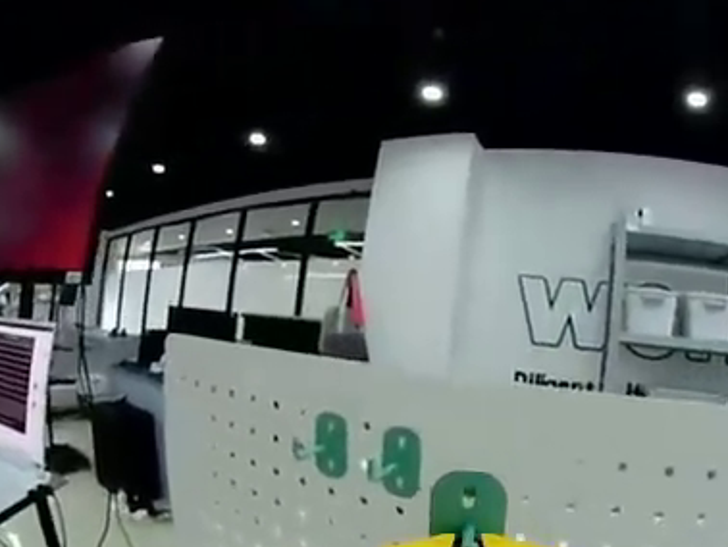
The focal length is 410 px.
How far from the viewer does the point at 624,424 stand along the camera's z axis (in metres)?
0.164

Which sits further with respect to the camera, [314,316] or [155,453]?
[314,316]

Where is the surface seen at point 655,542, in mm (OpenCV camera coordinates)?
(149, 141, 139)

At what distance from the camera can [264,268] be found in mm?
4393

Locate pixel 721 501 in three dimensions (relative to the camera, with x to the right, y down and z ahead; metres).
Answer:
(0.182, 0.115, 0.125)

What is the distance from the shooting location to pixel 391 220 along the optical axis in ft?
9.192

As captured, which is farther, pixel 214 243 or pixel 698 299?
pixel 214 243

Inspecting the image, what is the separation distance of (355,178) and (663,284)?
286.4 centimetres

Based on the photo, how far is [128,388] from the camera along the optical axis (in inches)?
91.77

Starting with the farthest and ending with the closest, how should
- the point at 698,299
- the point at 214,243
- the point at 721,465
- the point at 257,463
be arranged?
the point at 214,243 → the point at 698,299 → the point at 257,463 → the point at 721,465

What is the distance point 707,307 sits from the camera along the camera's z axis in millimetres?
1444

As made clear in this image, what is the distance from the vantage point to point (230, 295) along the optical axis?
4.616m

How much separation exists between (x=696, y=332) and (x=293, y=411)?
2023 millimetres

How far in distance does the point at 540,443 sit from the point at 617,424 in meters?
0.043

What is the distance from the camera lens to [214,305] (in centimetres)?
474.3

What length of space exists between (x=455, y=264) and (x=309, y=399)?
2332 mm

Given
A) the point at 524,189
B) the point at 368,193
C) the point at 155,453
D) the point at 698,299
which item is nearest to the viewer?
the point at 698,299

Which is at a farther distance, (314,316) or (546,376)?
(314,316)

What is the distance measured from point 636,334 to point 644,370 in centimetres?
57.1

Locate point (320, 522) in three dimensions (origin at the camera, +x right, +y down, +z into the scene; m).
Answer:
(-0.039, 0.170, 0.247)

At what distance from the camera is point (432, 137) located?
279.8 cm

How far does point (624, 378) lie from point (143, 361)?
10.347 ft

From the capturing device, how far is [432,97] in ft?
7.790
